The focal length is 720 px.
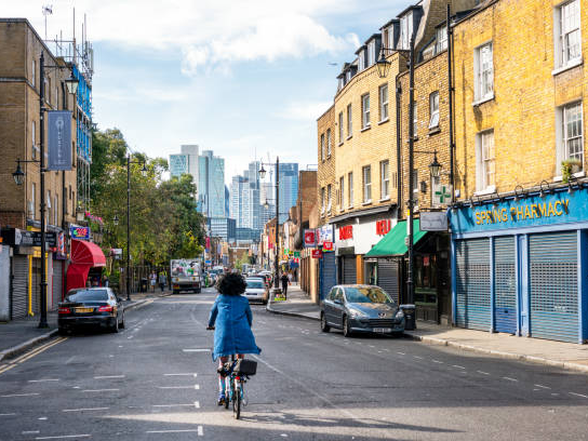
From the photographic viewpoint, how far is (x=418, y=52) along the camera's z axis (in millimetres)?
29984

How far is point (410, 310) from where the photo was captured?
22.8m

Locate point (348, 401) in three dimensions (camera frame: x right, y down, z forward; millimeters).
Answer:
(774, 2568, 10219)

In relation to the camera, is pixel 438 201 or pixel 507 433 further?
pixel 438 201

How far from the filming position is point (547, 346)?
17687 millimetres

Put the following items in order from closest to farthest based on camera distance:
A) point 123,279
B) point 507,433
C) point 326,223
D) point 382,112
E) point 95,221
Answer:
point 507,433
point 382,112
point 326,223
point 95,221
point 123,279

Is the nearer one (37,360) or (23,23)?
(37,360)

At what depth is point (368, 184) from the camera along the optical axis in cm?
3381

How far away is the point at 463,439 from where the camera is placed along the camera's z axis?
775 centimetres

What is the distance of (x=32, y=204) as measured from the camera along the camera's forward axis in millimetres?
33844

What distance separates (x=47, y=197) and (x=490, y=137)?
23604mm

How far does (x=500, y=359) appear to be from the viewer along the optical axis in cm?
1591

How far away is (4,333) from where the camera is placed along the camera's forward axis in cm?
2305

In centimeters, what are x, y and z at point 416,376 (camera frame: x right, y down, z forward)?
(218, 277, 1279)

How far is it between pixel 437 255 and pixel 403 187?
404 cm

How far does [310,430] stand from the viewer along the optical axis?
8250mm

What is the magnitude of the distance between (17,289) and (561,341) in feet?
74.1

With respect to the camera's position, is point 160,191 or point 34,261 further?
point 160,191

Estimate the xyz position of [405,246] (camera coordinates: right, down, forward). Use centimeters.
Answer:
(400, 95, 2577)

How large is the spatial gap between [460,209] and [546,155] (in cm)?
515

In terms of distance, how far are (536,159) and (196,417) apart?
1383 cm

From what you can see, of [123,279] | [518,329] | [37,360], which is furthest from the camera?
[123,279]

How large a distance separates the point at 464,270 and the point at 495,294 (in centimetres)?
215
